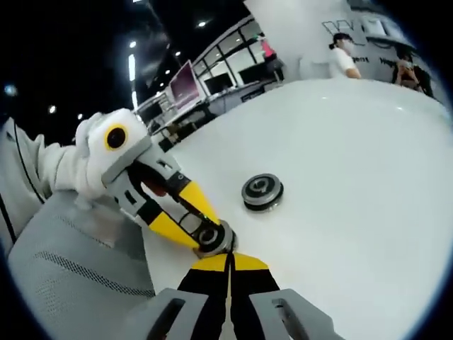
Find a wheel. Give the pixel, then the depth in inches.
(262, 191), 6 in
